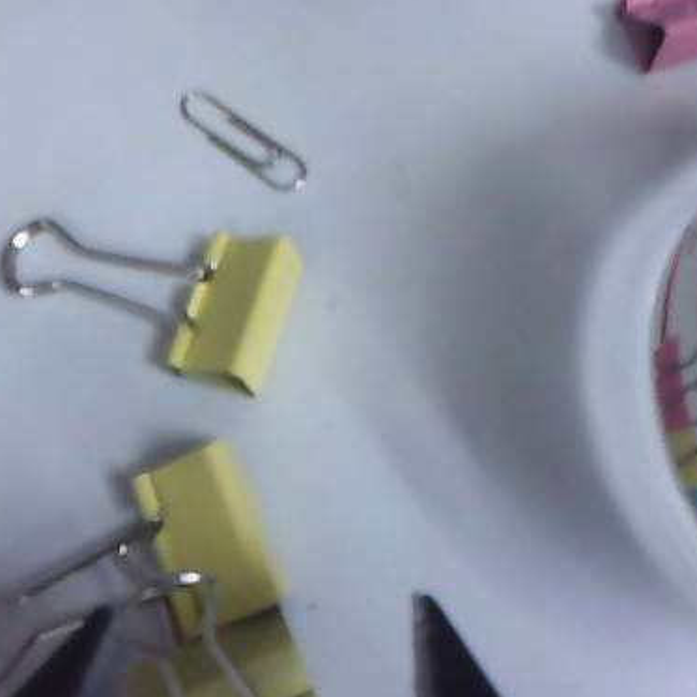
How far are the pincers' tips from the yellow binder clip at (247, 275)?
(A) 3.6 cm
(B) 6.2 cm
B
